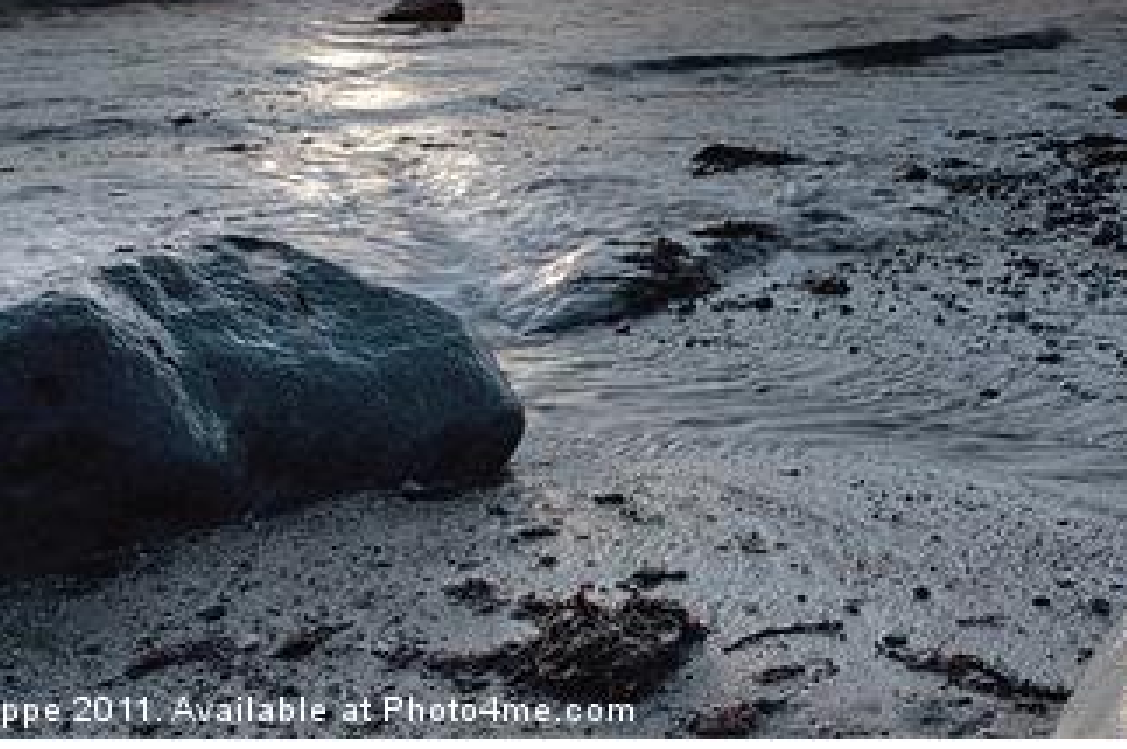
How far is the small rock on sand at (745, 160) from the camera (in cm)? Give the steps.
Edge pixels: (690, 168), (802, 156)
Physical size ≈ 38.3 cm
Apparent size = sqrt((802 - 690)^2 + (168 - 156)^2) = 113 px
Focal length ≈ 1710 px
Depth = focal length * physical size / apparent size = 1710 * 38.3 / 113 = 579.6 cm
